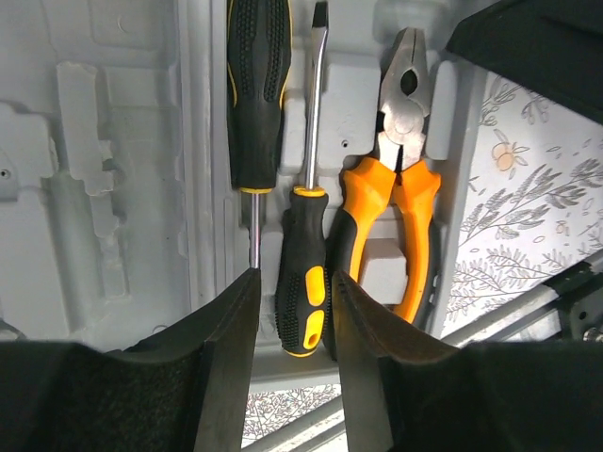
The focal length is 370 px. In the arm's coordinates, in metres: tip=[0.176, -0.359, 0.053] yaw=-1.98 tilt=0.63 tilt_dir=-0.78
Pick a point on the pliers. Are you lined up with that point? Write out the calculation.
Pliers: at (394, 169)
Where the gripper would land if it went straight down: (282, 257)
Error right in the image ≈ 0.053 m
Error up in the image ≈ 0.038 m
Image right, in the arm's axes = (cos(yaw), sin(yaw)) = (cos(-1.98), sin(-1.98)) = (-0.398, -0.917)
Image up, in the arm's axes = (-sin(yaw), cos(yaw)) = (0.917, -0.398)
Move = error right * image right + error up * image up = 0.053 * (-0.398, -0.917) + 0.038 * (0.917, -0.398) = (0.014, -0.064) m
Goal = tip + move = (0.176, -0.359) + (0.014, -0.064) = (0.190, -0.423) m
Distance to move = sqrt(0.014^2 + (-0.064)^2) = 0.066 m
Lined up (within 0.02 m)? 0.066 >= 0.02, so no
